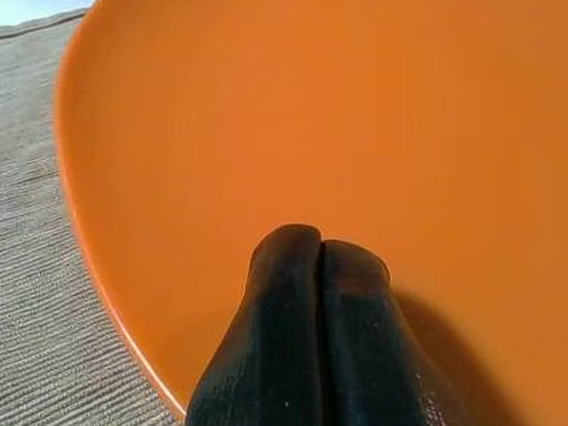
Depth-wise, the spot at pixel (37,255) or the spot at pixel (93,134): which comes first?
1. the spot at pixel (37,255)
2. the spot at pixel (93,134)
1
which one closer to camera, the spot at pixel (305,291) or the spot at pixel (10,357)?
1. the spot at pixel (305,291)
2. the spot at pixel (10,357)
1
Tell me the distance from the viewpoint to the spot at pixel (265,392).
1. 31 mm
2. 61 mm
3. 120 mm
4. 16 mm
2
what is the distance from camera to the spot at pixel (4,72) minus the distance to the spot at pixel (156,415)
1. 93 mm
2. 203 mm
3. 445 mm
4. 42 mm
1
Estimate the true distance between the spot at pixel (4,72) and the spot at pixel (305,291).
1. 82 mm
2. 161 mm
2
